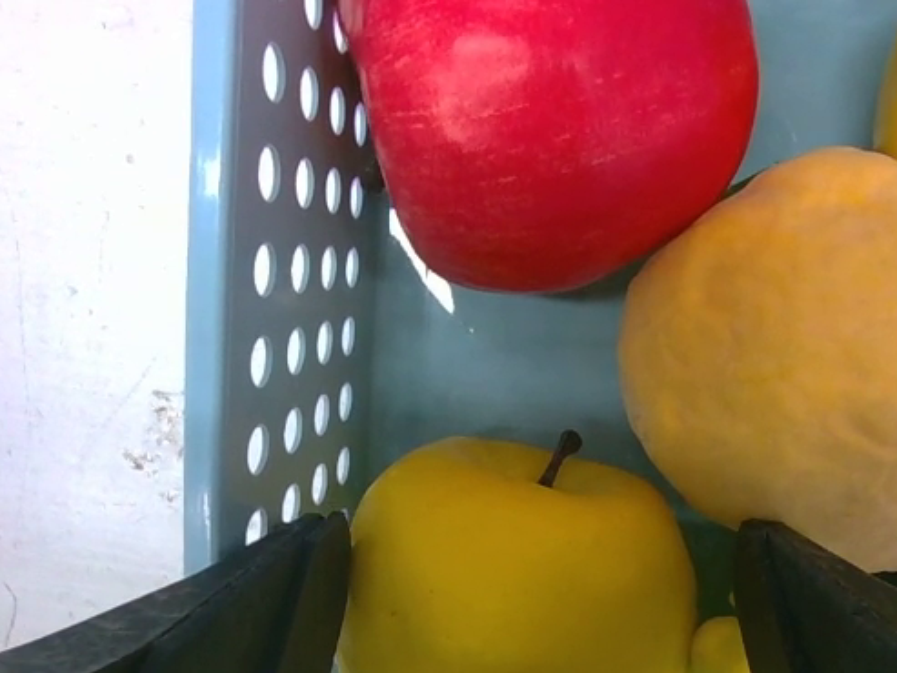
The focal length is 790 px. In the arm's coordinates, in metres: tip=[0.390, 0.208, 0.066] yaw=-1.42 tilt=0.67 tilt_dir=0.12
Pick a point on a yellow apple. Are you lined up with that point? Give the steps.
Yellow apple: pixel (519, 608)
Where the gripper would land, going straight down: (538, 532)
Error right in the picture: about -0.003 m
Error up in the picture: about -0.009 m
Picture right, in the arm's axes = (cos(yaw), sin(yaw)) = (cos(-1.42), sin(-1.42)) = (0.150, -0.989)
Picture up, in the arm's axes = (-sin(yaw), cos(yaw)) = (0.989, 0.150)
Move = error right * picture right + error up * picture up = -0.003 * (0.150, -0.989) + (-0.009) * (0.989, 0.150) = (-0.009, 0.002) m
Target = tip + move = (0.390, 0.208) + (-0.009, 0.002) = (0.381, 0.210) m
Distance to move = sqrt((-0.009)^2 + 0.002^2) = 0.009 m
Lined up (within 0.02 m)? 0.009 < 0.02, so yes
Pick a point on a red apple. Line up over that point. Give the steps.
Red apple: pixel (563, 108)
Where the gripper would land, going straight down: (538, 532)
Error right in the picture: about 0.003 m
Error up in the picture: about 0.072 m
Picture right, in the arm's axes = (cos(yaw), sin(yaw)) = (cos(-1.42), sin(-1.42)) = (0.150, -0.989)
Picture up, in the arm's axes = (-sin(yaw), cos(yaw)) = (0.989, 0.150)
Move = error right * picture right + error up * picture up = 0.003 * (0.150, -0.989) + 0.072 * (0.989, 0.150) = (0.072, 0.008) m
Target = tip + move = (0.390, 0.208) + (0.072, 0.008) = (0.462, 0.216) m
Distance to move = sqrt(0.072^2 + 0.008^2) = 0.072 m
Already lined up (within 0.02 m)? 0.072 >= 0.02, so no
